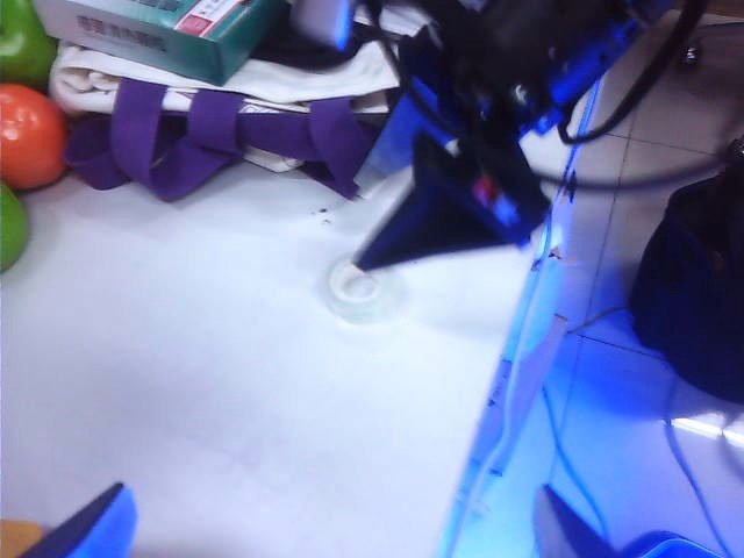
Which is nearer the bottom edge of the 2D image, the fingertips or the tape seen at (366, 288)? the fingertips
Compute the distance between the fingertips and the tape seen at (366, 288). roughly 25.8 centimeters
